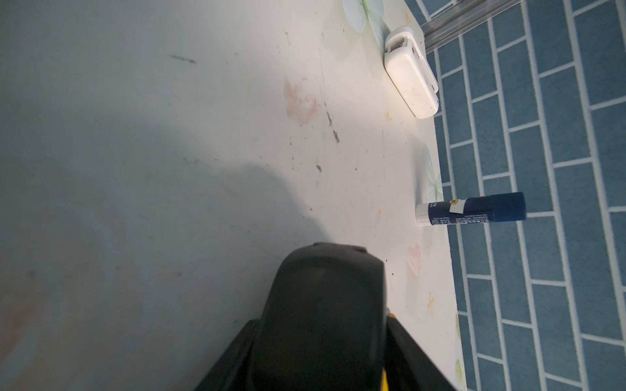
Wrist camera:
The fingertips would come level with the upright blue tube after a forward move of 5.3 inches.
The upright blue tube lies to the gripper's right.
